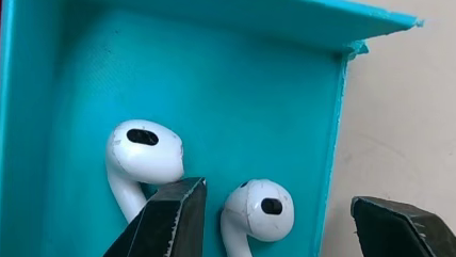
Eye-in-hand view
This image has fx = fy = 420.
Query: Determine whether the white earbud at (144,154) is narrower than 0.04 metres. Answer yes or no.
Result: yes
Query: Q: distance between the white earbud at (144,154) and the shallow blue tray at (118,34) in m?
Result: 0.03 metres
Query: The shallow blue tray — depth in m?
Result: 0.10 metres
